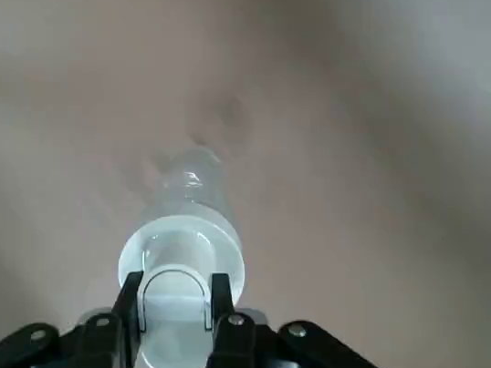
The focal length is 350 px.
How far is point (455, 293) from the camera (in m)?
0.452
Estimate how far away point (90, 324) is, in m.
0.106
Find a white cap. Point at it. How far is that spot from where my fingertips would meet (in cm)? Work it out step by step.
Where the fingertips would meet: at (180, 287), depth ≈ 15.6 cm
White cap: at (190, 244), depth ≈ 15.8 cm
Forward = object depth - fingertip depth = 15.8 - 15.6 = 0.2 cm
Right of the fingertips ≈ 0.4 cm
Down from the fingertips ≈ -1.8 cm
Distance = √(forward² + right² + down²) = √(0.2² + 0.4² + (-1.8)²) = 1.9 cm
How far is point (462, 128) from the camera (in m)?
0.425
